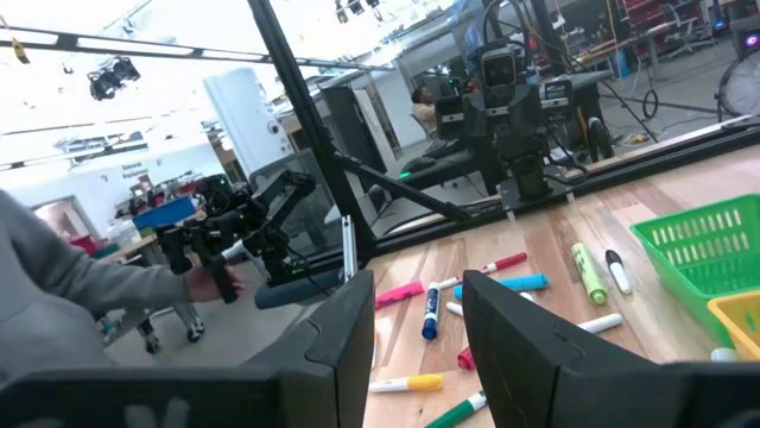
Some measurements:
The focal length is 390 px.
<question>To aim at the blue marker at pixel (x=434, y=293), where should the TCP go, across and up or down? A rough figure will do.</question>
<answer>Right by 61 mm; down by 233 mm</answer>
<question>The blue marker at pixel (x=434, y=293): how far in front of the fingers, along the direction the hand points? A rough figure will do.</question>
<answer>Roughly 373 mm</answer>
